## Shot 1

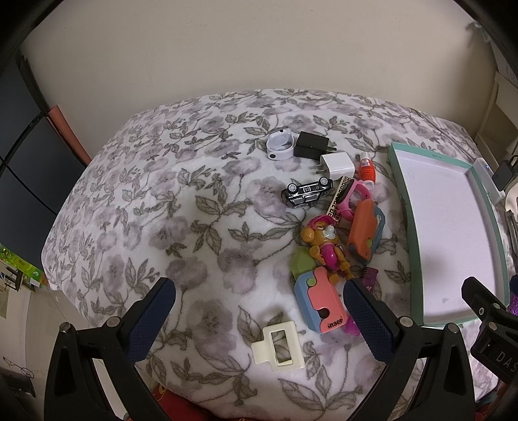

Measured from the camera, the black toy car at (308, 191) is twenty-five centimetres away.
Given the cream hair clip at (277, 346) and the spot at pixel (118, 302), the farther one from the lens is the spot at pixel (118, 302).
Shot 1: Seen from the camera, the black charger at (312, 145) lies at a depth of twenty-nine centimetres.
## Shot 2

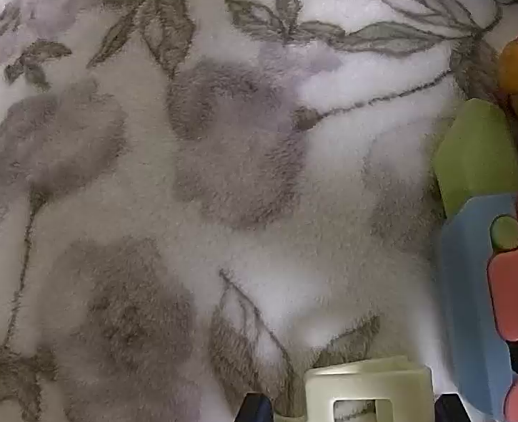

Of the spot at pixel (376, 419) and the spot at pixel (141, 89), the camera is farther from the spot at pixel (141, 89).
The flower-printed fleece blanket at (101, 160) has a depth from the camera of fifteen centimetres.
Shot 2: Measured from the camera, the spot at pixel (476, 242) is eleven centimetres away.
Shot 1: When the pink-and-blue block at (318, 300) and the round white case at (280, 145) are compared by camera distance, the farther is the round white case.
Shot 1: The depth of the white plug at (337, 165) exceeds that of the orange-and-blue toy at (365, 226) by six centimetres.
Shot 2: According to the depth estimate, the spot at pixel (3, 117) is sixteen centimetres from the camera.
